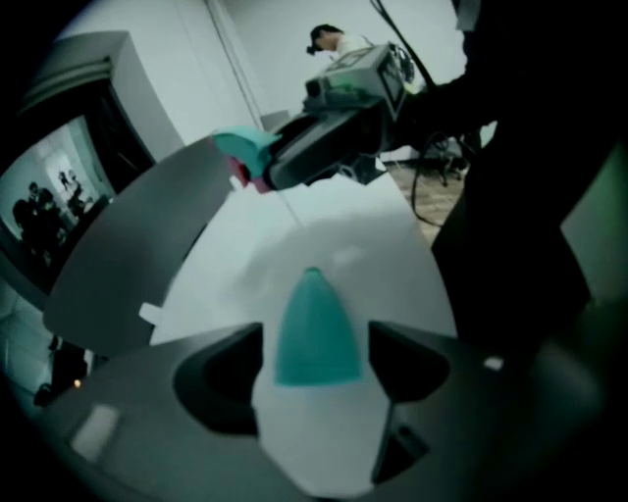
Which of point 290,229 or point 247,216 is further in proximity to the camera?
point 247,216

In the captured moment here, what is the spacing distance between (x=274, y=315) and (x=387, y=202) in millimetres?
314

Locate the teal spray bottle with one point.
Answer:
[313,305]

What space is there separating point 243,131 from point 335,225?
229 mm

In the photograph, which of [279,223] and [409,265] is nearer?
[409,265]

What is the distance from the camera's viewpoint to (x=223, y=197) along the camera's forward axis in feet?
1.63

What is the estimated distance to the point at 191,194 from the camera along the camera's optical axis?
0.36m

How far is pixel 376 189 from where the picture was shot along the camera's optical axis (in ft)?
1.09

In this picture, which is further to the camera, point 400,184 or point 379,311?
point 400,184

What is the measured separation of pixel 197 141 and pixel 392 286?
679 millimetres

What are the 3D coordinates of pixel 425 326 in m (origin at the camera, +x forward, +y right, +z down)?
(0.153, 0.141, 0.095)

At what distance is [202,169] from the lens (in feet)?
1.27

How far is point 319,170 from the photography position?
10.5 cm

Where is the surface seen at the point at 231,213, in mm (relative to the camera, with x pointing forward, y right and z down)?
(436, -277, -128)

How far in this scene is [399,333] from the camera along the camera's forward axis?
0.191ft

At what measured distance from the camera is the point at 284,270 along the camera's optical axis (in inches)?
9.94

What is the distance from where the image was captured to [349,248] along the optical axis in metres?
0.25

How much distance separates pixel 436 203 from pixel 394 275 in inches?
63.37
